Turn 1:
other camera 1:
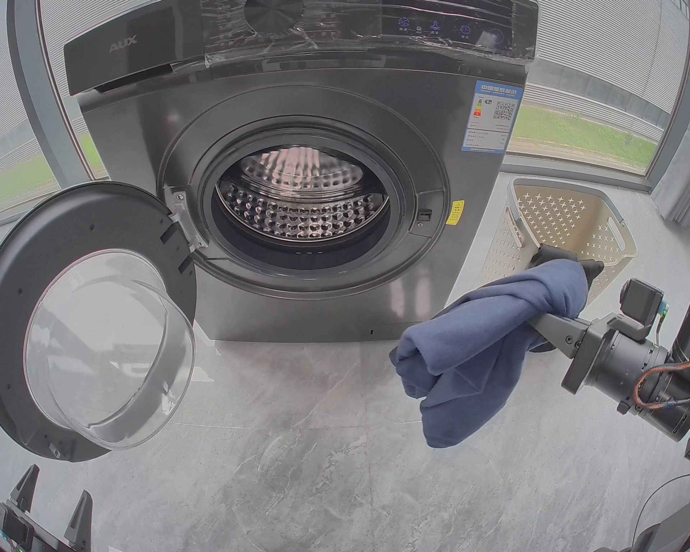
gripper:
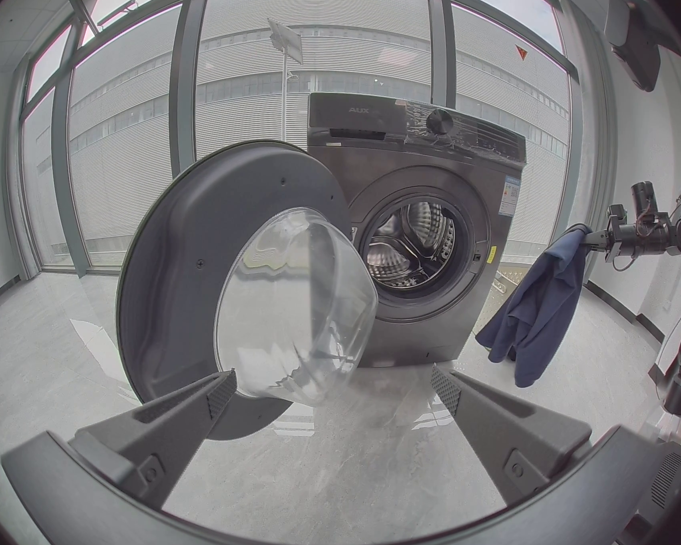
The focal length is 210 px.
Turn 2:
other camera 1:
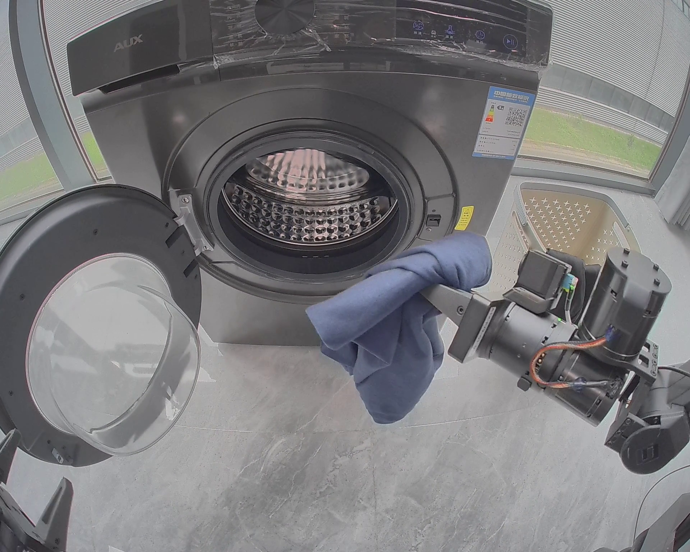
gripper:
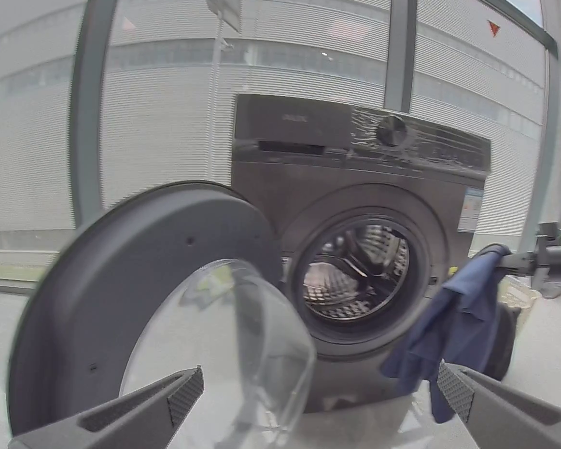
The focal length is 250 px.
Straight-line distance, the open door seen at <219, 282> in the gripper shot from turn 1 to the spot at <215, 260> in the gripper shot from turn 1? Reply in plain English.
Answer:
Approximately 2.2 centimetres.
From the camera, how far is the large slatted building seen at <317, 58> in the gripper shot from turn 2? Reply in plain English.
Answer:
Maybe 107.1 centimetres.
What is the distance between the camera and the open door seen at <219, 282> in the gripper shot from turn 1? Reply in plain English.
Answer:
The depth is 17.1 centimetres.
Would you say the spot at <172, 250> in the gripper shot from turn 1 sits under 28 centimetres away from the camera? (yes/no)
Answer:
yes
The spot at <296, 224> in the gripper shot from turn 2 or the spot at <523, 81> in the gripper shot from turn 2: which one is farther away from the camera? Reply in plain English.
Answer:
That's the spot at <523, 81> in the gripper shot from turn 2.
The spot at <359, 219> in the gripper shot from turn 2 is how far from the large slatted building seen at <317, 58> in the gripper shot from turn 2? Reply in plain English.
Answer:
Roughly 97.7 centimetres.
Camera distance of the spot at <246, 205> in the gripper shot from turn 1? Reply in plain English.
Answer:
Roughly 18.0 centimetres.
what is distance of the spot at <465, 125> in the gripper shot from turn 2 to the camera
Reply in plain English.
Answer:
Close to 120.5 centimetres.
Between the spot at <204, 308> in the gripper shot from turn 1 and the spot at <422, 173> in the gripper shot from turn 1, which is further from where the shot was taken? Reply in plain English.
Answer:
I'd go with the spot at <422, 173> in the gripper shot from turn 1.
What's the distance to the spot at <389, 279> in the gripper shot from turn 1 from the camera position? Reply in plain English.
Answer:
The camera is 71.8 centimetres from the spot at <389, 279> in the gripper shot from turn 1.
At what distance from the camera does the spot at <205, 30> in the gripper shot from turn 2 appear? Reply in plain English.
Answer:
100.4 centimetres.
